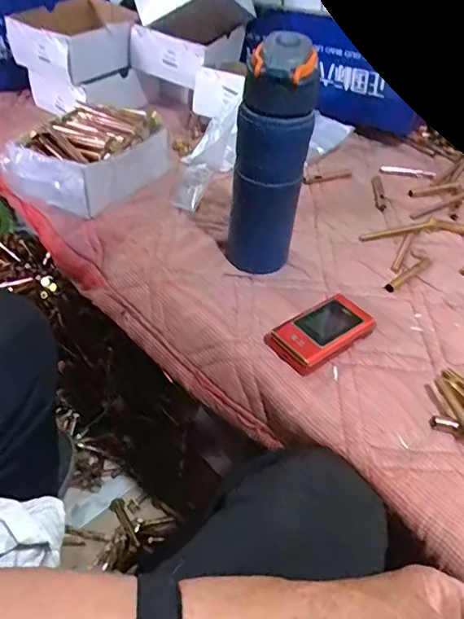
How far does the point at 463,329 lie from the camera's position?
53.7cm

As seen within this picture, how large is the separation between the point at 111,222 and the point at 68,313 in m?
0.406

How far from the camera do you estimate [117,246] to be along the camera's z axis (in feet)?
2.068

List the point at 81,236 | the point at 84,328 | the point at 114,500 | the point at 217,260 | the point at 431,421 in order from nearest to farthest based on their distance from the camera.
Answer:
1. the point at 431,421
2. the point at 217,260
3. the point at 81,236
4. the point at 114,500
5. the point at 84,328

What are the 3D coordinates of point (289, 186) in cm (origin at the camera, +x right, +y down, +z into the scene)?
(6.1, -13.0, 52.3)

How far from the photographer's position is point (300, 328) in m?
0.501

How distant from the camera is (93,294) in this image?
61.3cm

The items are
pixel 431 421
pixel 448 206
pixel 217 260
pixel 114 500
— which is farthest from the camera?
pixel 114 500

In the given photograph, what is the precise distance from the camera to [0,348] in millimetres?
457

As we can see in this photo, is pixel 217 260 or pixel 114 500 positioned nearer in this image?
pixel 217 260

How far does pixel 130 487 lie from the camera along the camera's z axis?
34.76 inches

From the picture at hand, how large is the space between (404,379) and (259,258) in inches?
8.30

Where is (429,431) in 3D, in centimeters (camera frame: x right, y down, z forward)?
(17.3, 10.7, 43.4)

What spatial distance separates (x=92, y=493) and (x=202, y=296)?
0.506 m

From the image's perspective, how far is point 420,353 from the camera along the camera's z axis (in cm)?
50.3

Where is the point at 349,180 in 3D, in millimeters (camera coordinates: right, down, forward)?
(184, -202, 776)

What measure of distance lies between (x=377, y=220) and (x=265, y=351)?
0.316 m

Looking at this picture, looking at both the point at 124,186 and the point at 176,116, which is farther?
the point at 176,116

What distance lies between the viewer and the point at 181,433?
963mm

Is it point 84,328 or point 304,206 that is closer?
point 304,206

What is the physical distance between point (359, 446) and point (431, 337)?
174 millimetres

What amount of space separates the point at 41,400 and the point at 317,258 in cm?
35.7

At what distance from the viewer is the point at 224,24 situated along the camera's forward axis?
831mm
